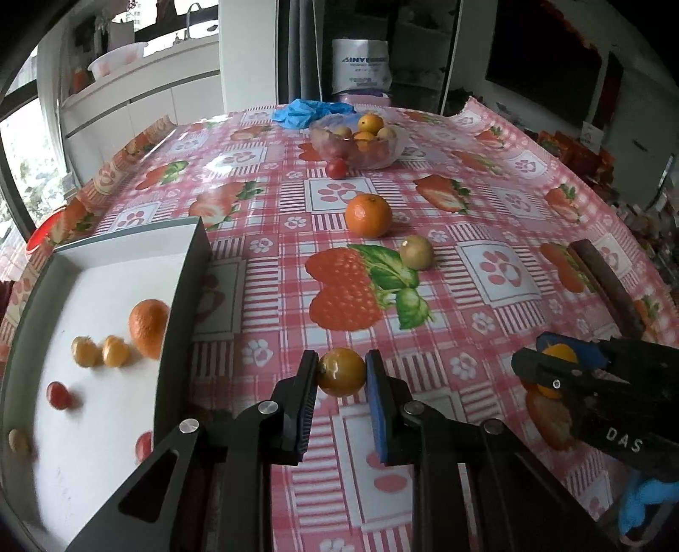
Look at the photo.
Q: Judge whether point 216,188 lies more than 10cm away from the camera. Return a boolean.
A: True
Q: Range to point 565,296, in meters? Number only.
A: 0.194
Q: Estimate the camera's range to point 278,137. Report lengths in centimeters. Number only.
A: 36.8
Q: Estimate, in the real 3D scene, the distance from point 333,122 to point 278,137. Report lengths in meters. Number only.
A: 0.110
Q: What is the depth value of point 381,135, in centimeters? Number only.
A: 29.7
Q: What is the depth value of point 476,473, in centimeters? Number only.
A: 5.6
